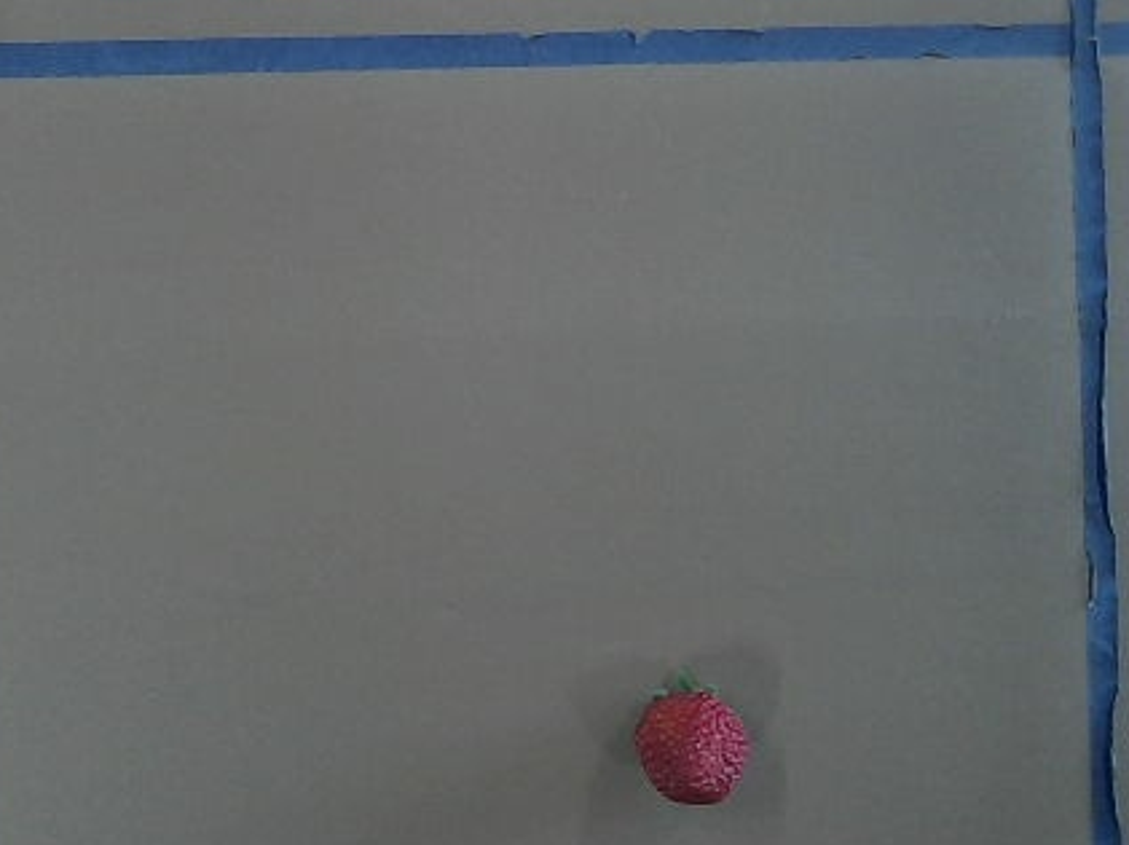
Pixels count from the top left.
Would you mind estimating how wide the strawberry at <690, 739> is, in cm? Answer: Maybe 3.0 centimeters.
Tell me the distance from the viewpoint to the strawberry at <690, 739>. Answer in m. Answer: Maybe 0.334 meters.
